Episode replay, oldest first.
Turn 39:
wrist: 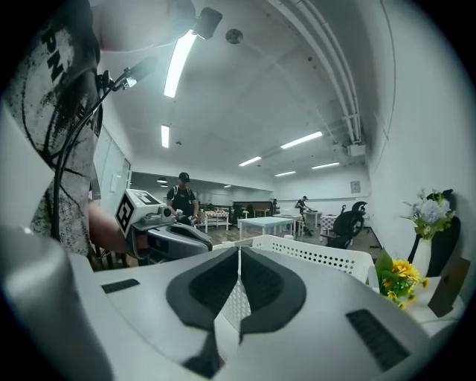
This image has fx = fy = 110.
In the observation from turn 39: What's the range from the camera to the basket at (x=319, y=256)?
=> 0.27 m
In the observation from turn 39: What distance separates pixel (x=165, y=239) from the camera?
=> 0.15 m
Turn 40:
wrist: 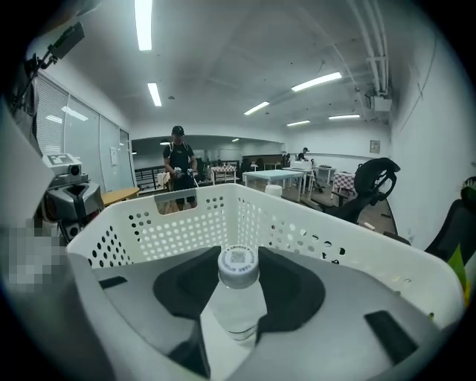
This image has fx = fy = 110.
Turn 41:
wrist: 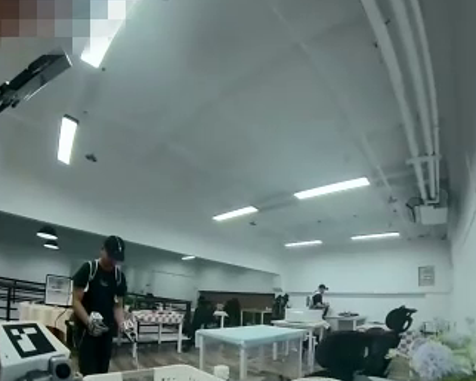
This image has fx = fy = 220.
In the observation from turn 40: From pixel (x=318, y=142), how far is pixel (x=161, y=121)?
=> 7.57 m
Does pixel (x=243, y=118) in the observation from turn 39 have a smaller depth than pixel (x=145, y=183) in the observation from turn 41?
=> yes
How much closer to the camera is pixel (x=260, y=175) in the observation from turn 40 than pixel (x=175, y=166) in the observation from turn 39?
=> 2.45 m
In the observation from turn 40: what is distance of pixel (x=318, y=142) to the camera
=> 5.03 m
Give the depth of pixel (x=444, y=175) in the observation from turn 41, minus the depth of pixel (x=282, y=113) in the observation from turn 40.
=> -1.81 m
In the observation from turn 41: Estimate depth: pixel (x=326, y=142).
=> 3.62 m
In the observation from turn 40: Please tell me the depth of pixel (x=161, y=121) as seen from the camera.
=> 3.62 m
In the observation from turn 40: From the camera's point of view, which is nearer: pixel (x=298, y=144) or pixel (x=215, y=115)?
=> pixel (x=215, y=115)
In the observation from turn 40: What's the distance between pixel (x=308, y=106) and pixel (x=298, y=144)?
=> 2.50 m
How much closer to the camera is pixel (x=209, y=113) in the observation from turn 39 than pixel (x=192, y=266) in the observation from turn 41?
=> 3.16 m
